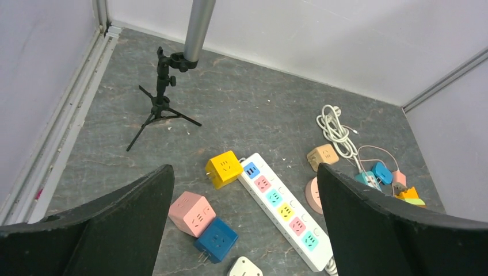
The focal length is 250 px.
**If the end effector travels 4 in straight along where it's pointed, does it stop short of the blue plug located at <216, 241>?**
no

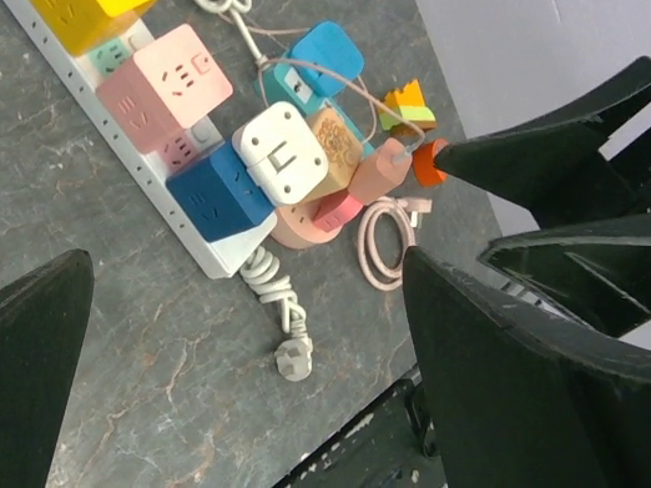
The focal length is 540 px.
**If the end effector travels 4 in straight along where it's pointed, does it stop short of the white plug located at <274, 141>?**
yes

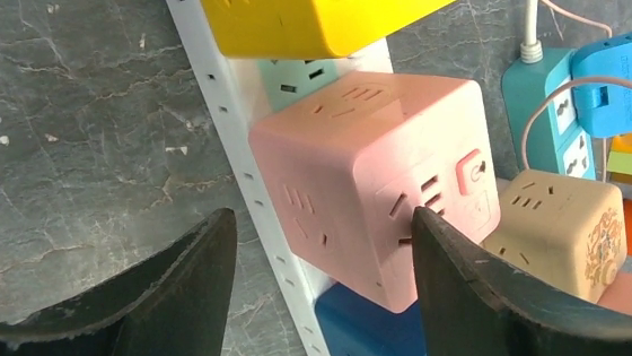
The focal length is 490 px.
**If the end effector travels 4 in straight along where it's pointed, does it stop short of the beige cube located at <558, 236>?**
no

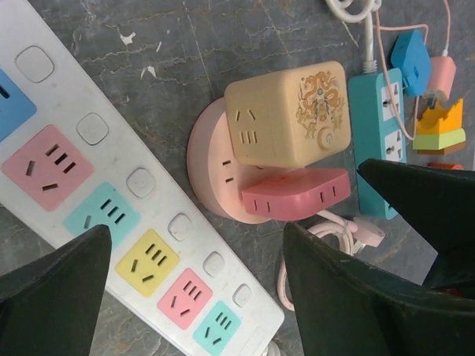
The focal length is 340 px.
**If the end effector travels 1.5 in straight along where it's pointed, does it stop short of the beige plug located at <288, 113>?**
yes

